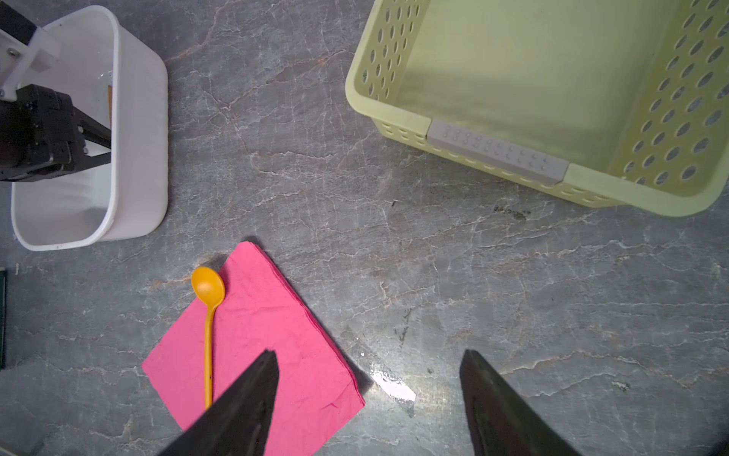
<question>left or right: which way does the pale green perforated basket at 590,84 go to reach the white tub at 127,192?</question>
<answer>left</answer>
<question>If the pink paper napkin at 264,319 were picked up and set down at the pale green perforated basket at 590,84, which way would it have moved across the image: left or right?</question>
<answer>right</answer>
<question>If the orange spoon at 209,285 were picked up and set down at the pale green perforated basket at 590,84, which way would it have moved across the image: left or right?</question>
<answer>right</answer>
<question>The white tub at 127,192 doesn't move. Which direction in the frame, up or down, does the pink paper napkin at 264,319 have to travel to reach it?</question>
<answer>up</answer>
<question>The white tub at 127,192 stays where it is. Does the orange spoon at 209,285 need to move up or down in the image to get there?</question>
<answer>up</answer>
<question>Image-space vertical direction needed to move the pale green perforated basket at 590,84 onto the orange spoon at 209,285: up or down?</question>
<answer>down</answer>
